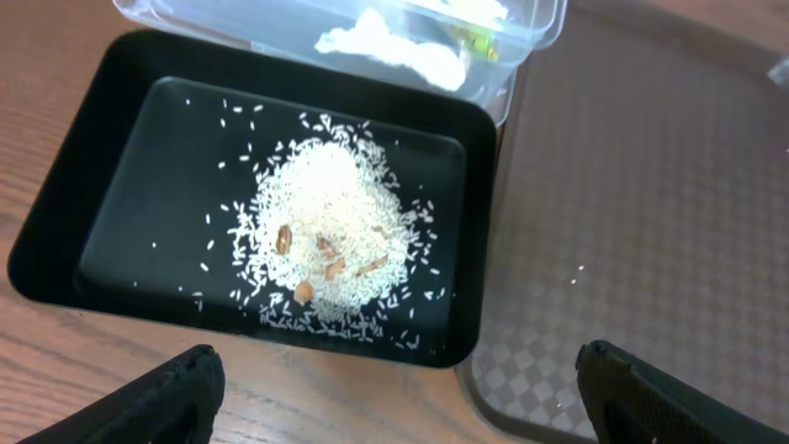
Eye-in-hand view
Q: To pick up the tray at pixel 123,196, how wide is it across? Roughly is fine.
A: 0.19m
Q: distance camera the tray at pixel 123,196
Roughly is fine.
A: 0.28m
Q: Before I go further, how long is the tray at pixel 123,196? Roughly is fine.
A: 0.27m
